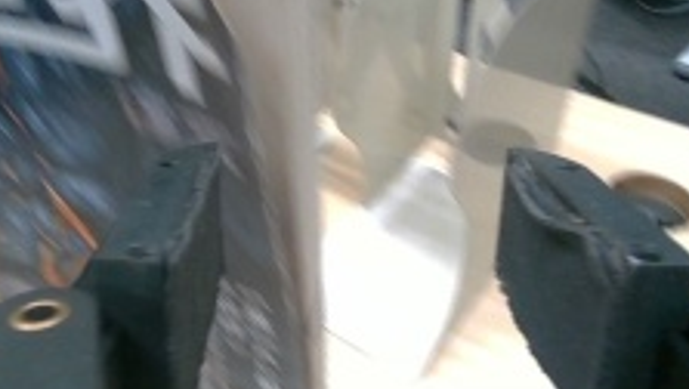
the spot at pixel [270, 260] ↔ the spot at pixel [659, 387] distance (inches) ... 3.3
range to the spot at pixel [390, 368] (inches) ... 12.4
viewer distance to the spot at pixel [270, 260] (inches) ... 5.6
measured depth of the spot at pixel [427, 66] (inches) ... 14.2
